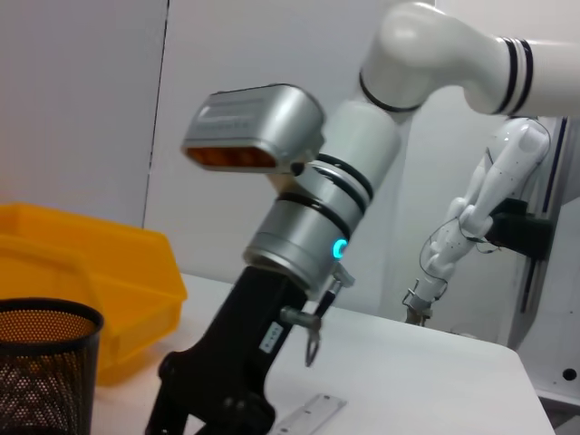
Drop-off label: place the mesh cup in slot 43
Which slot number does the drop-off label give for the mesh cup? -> Slot 43
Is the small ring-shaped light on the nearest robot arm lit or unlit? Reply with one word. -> Lit
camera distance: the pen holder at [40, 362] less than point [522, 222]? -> yes
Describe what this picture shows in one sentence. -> A white and silver robot arm with a black end reaches over a white table, with a yellow bin and a black mesh cup on the left and another white arm in the background.
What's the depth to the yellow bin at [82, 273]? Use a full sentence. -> The camera sees the yellow bin at [82, 273] at a depth of 46.0 centimetres.
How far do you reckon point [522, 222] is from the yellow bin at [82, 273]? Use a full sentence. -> The real-world distance between point [522, 222] and the yellow bin at [82, 273] is approximately 189.7 centimetres.
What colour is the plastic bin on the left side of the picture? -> Yellow-orange
